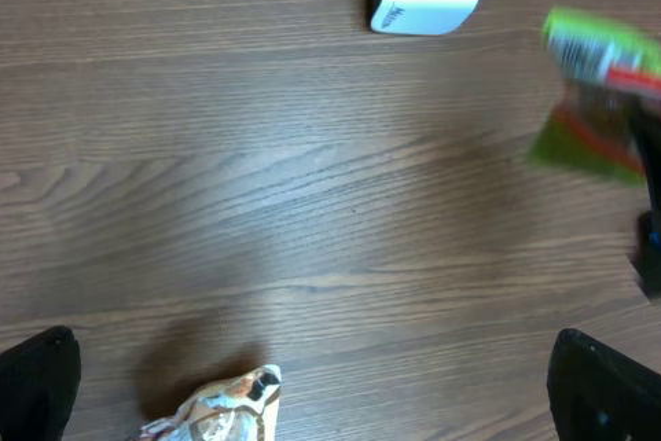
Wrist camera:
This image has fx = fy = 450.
**Question:** If you swept your gaze across the photo from one side edge to the other, which edge, right or left, should you start from to reach the colorful candy bag at column 625, row 77 as early as possible?
**Answer:** right

**Question:** Suppose the colorful candy bag at column 625, row 77 gets flicked horizontally so it leaves the picture as soon as possible. Does it go right or left?
**Answer:** right

